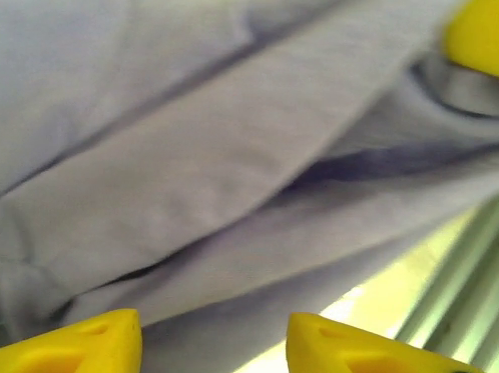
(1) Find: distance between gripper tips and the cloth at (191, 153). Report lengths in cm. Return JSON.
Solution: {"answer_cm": 4.7}
